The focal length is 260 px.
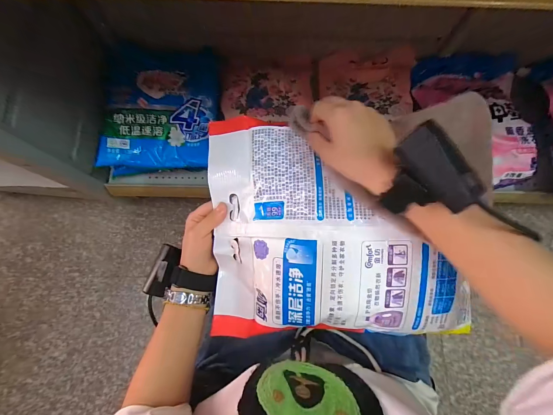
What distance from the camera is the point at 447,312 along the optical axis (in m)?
0.305

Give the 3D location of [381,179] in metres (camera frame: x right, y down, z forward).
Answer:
(0.101, -0.027, 0.246)

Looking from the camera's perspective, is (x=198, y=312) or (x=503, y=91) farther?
(x=503, y=91)

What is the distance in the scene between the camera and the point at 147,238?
77.5 centimetres

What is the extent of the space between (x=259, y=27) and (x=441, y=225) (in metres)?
0.662

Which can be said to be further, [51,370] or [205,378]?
[51,370]

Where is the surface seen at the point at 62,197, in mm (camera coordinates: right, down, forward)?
(-611, -28, 730)

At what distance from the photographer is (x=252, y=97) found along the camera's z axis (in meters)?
0.662

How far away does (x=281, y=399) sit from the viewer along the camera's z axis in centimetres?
23.3

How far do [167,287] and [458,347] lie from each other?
827 millimetres

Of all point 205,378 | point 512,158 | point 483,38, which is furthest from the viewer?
point 483,38

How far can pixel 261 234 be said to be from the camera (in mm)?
307

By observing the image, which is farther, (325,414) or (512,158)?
(512,158)

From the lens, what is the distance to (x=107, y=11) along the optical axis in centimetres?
55.5

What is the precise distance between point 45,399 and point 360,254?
2.795ft

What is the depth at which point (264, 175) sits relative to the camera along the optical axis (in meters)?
0.307

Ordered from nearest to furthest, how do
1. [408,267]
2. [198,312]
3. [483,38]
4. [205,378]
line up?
[408,267], [198,312], [205,378], [483,38]

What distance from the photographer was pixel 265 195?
1.011 feet

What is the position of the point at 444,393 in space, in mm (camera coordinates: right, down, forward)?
(466, 516, 711)

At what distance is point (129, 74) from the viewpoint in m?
0.593

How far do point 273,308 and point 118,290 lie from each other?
62.5 cm

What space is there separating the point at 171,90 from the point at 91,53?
0.560ft

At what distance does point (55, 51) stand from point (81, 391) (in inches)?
31.87
